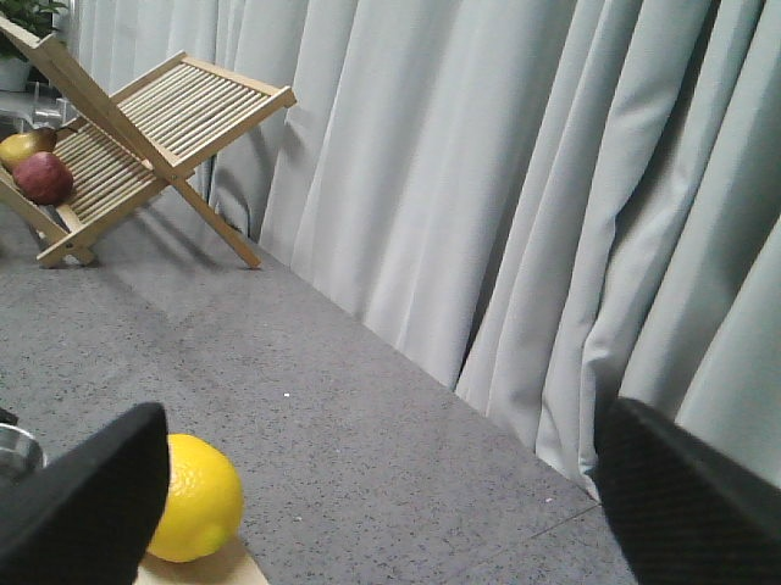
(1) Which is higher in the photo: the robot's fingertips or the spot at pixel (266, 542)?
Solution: the robot's fingertips
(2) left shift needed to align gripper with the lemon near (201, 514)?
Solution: yep
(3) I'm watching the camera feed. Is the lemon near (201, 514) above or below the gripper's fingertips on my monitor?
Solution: below
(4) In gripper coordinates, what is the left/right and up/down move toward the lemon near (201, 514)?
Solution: left by 0.105 m, then down by 0.167 m
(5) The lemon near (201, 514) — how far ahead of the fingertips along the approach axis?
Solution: approximately 0.168 m
